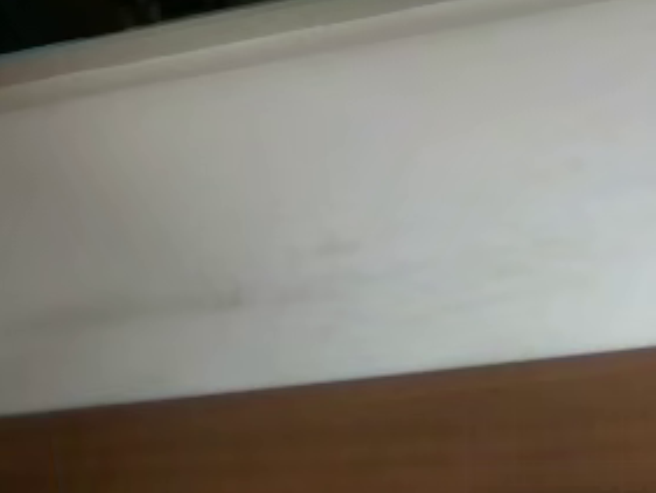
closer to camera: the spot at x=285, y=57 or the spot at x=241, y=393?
It's the spot at x=285, y=57.
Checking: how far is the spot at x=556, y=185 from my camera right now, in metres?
0.635 meters from the camera.
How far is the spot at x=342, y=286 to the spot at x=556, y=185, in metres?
About 0.220 meters.
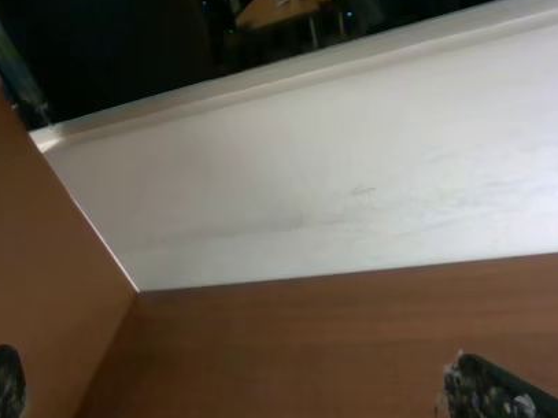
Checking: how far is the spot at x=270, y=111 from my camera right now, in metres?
0.659 meters from the camera.
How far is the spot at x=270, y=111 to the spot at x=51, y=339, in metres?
About 0.522 meters.
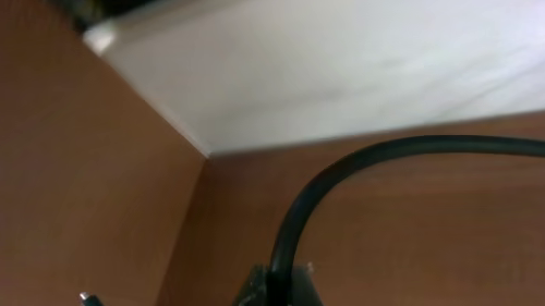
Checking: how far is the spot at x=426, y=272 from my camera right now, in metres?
0.536 meters from the camera.
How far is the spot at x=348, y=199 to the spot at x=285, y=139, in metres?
About 0.234 meters.
